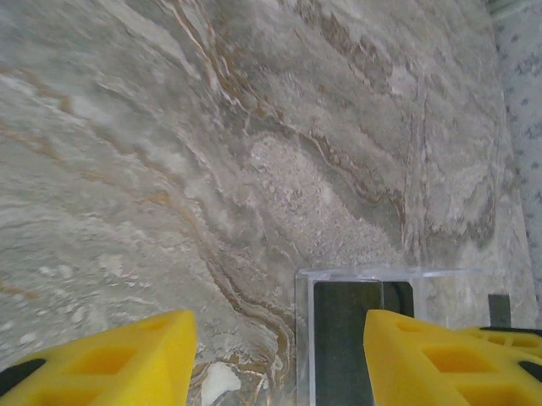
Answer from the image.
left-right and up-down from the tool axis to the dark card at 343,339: Right 0.038 meters / down 0.083 meters
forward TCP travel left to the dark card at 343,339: 0.071 meters
